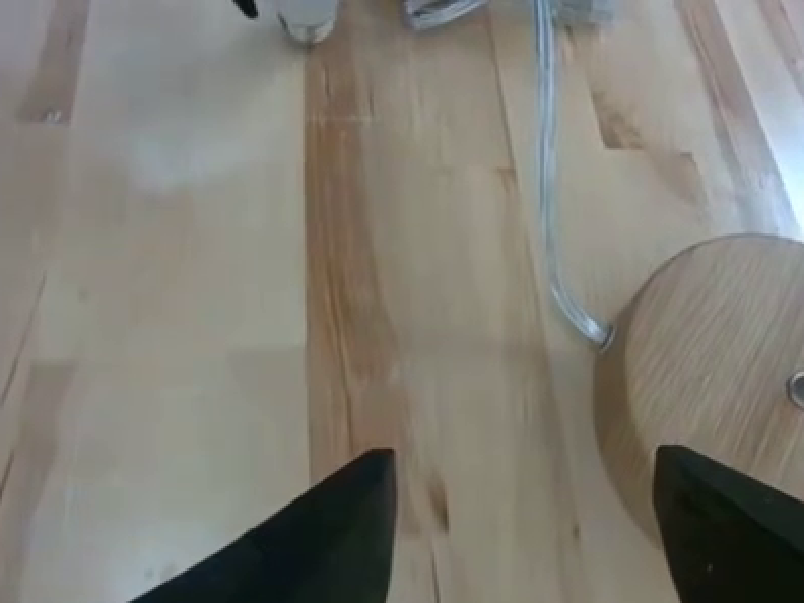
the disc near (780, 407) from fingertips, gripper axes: 95 mm to the right, then 42 mm down, then 118 mm forward
